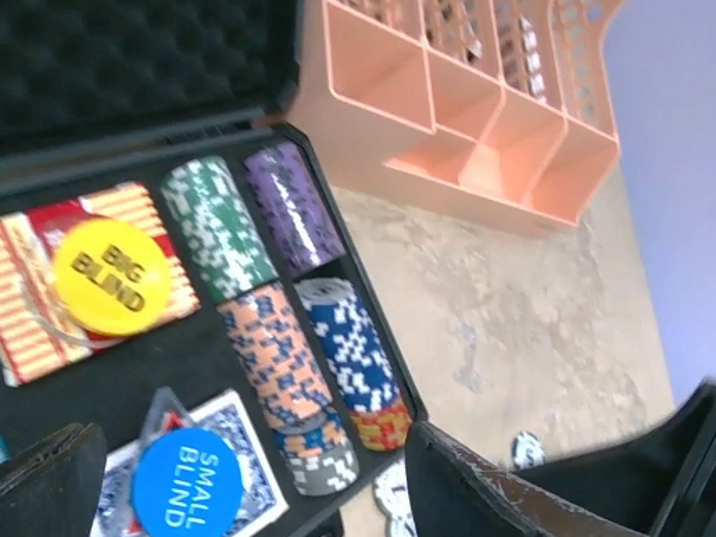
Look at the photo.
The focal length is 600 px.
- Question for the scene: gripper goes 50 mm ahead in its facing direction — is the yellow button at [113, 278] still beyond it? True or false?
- true
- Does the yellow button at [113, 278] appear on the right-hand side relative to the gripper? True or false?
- false
